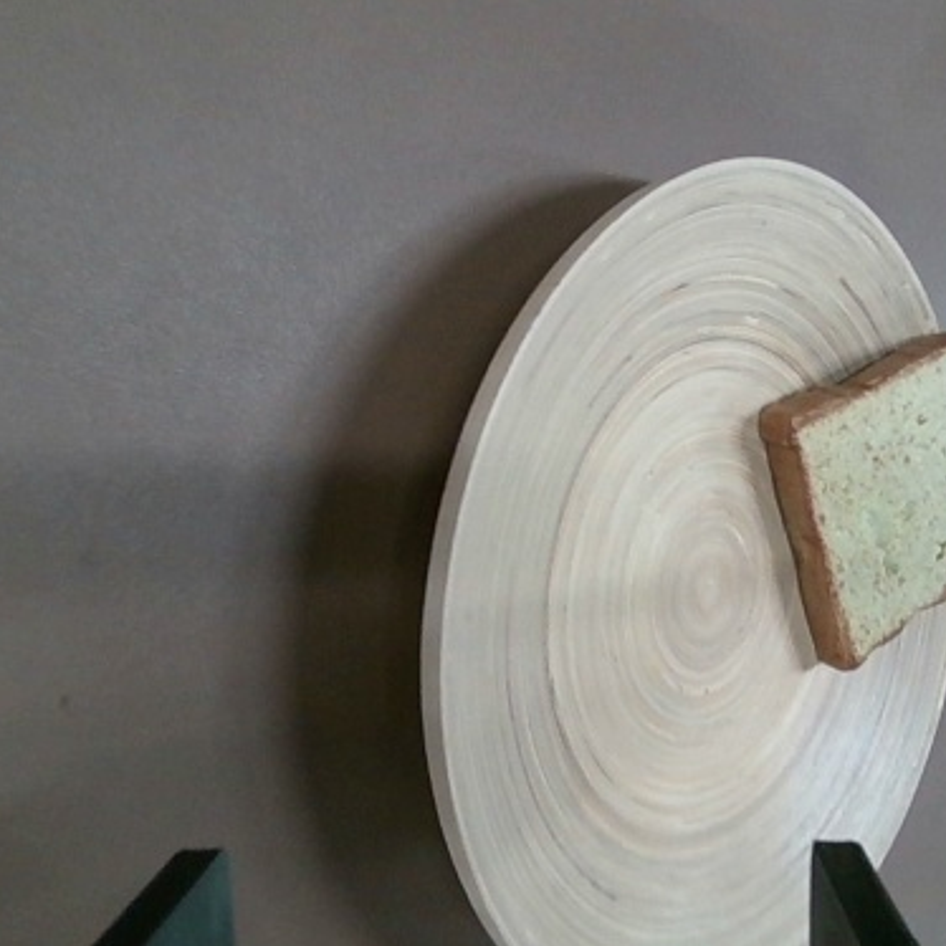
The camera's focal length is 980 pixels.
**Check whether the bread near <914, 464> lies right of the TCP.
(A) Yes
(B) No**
(A)

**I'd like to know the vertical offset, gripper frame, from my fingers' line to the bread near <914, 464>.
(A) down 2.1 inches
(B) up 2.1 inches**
(B)

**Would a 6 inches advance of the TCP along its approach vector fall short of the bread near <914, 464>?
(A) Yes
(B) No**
(A)

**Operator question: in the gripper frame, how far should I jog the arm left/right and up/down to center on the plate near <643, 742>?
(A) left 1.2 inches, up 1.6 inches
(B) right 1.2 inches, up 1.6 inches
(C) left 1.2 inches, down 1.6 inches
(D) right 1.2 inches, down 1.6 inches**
(D)

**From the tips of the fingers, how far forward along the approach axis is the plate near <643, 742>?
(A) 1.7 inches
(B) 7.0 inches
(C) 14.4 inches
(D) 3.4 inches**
(B)

